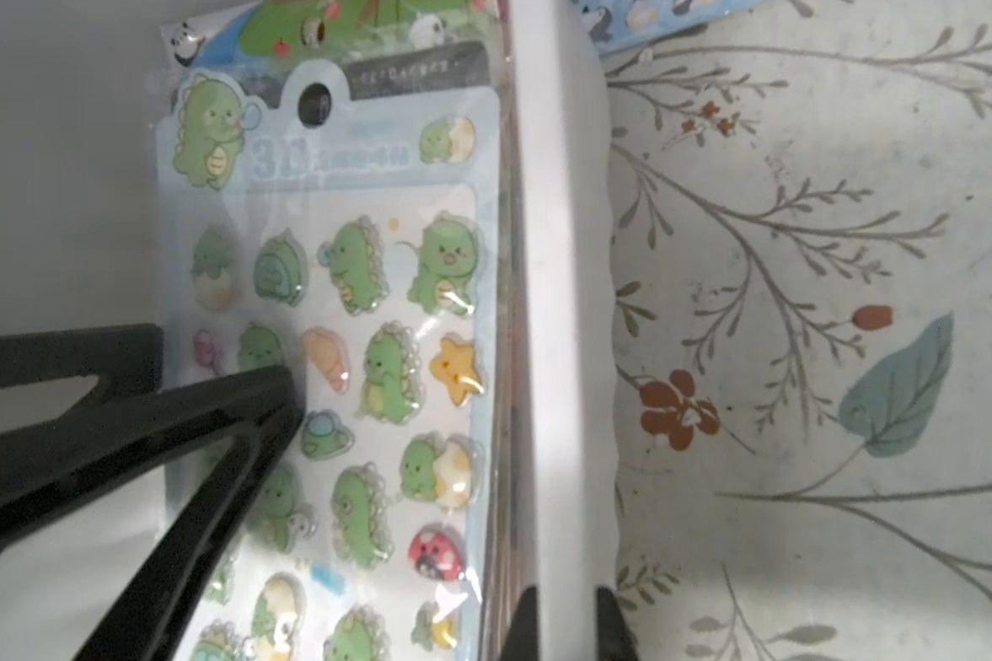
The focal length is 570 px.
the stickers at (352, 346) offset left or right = 2 in left
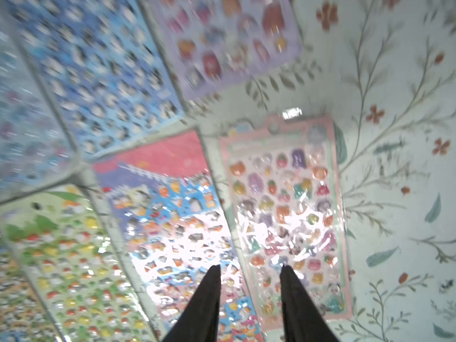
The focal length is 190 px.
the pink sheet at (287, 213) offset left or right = 1 in right
